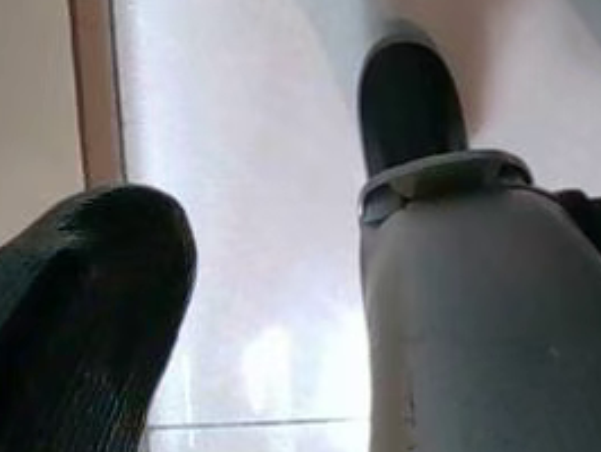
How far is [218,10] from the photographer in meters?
0.625

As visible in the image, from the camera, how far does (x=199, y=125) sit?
64.9 cm

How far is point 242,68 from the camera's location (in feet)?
2.082

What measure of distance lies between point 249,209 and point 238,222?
0.013 metres

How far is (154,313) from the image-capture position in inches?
3.74

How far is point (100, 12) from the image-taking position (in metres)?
0.636

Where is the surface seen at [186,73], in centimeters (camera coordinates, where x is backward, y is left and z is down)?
(-64.1, 7.7, -10.6)

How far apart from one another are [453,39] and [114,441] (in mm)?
558

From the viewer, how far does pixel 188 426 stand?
0.714 metres

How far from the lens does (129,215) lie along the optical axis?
0.314ft

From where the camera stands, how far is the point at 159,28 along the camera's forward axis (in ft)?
2.081

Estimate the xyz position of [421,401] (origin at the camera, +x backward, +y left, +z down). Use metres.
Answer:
(-0.159, -0.021, 0.030)

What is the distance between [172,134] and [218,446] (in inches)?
9.31

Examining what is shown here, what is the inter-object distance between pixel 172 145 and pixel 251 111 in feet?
0.201

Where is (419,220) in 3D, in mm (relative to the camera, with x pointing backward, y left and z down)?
(-256, -33, -2)

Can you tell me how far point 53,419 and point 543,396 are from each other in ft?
0.301

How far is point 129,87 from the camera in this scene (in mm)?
648

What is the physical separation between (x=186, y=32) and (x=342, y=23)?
107 millimetres
